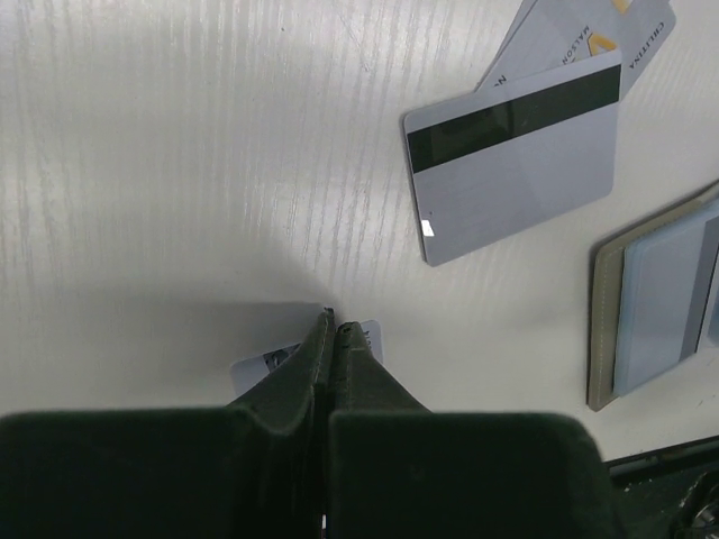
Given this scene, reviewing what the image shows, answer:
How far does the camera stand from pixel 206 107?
11.1 cm

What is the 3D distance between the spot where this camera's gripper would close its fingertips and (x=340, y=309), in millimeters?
7

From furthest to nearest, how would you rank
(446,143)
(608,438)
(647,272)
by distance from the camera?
1. (608,438)
2. (647,272)
3. (446,143)

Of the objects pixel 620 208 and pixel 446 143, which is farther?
pixel 620 208

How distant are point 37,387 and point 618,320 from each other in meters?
0.228

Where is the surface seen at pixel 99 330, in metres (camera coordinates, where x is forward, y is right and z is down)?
(0.124, -0.075, 0.016)

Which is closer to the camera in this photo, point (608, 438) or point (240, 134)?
point (240, 134)

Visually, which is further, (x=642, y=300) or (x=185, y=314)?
(x=642, y=300)

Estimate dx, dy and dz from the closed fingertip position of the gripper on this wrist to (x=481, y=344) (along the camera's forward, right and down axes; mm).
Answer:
(35, 56, 10)

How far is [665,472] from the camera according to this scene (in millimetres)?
317

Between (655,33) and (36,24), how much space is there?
18.7cm

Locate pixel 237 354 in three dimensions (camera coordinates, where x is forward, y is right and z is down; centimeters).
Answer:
(14.3, -4.1, 2.6)

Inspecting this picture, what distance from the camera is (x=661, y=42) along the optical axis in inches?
6.18

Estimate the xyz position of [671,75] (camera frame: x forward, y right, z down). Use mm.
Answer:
(165, 117, -76)

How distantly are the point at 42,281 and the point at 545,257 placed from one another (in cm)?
17.1

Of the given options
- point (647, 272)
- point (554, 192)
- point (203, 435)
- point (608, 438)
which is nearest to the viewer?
point (203, 435)

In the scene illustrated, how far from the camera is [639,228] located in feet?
0.617

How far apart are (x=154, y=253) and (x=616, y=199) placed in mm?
175

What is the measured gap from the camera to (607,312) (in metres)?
0.200

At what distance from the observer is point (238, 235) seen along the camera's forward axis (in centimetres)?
12.8

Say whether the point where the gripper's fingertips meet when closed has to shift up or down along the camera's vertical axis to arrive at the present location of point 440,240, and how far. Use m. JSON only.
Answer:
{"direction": "up", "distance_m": 0.031}

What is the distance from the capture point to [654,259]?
0.191m

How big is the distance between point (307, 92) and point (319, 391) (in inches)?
3.15

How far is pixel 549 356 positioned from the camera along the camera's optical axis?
0.206 meters

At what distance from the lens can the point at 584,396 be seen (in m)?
0.232

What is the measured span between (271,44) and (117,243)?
6.6cm

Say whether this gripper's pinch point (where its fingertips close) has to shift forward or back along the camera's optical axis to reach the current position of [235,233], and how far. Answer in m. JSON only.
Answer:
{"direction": "back", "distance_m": 0.022}
